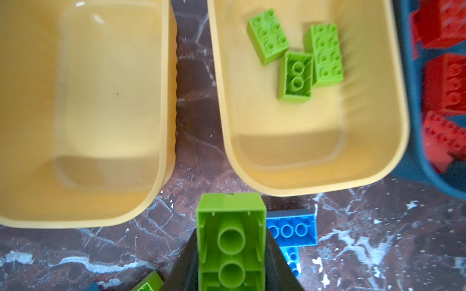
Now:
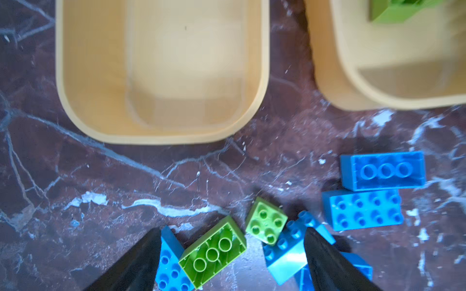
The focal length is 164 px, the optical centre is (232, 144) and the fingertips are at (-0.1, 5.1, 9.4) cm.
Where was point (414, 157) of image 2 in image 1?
[309, 219]
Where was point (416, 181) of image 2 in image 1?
[312, 239]
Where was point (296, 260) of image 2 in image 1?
out of view
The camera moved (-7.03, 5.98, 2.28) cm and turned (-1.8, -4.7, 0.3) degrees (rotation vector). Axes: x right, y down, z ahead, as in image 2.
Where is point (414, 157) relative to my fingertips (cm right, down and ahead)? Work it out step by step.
In image 1: (309, 219)
Lens distortion: small
Without the rotation = (309, 219) rotated by (1.8, 4.7, -0.3) degrees = (325, 215)
Disparity in x = 325 - 414 = -89 px
Pixels from centre = 325 - 232 = 93 px
Depth = (focal length × move right - pixels from centre × move ahead) / disparity = (164 × (-7.03) - 93 × 2.28) / (-89) = (-1152.92 - 212.04) / (-89) = -1364.96 / (-89) = 15.3 cm
Right of the camera ≈ 17.1 cm
Down from the camera ≈ 1.1 cm
From the fingertips = (right, down, depth) - fingertips = (17.1, 1.1, 15.3) - (-0.1, 5.1, 9.4) = (17.2, -4.0, 5.9) cm
Would closing now pinch that exact spot? no
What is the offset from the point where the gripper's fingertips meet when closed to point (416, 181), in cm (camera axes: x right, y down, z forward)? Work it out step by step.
In image 1: (312, 239)
Lens distortion: small
Without the rotation = (312, 239) rotated by (1.8, 4.7, -0.3) degrees = (328, 236)
Disparity in x = 328 - 416 = -88 px
Pixels from centre = 328 - 232 = 96 px
Depth = (focal length × move right - pixels from centre × move ahead) / disparity = (164 × (-7.03) - 96 × 2.28) / (-88) = (-1152.92 - 218.88) / (-88) = -1371.8 / (-88) = 15.6 cm
Right of the camera ≈ 17.6 cm
Down from the camera ≈ 3.3 cm
From the fingertips = (right, down, depth) - fingertips = (17.6, 3.3, 15.6) - (-0.1, 5.1, 9.4) = (17.7, -1.8, 6.2) cm
Would closing now pinch that exact spot? no
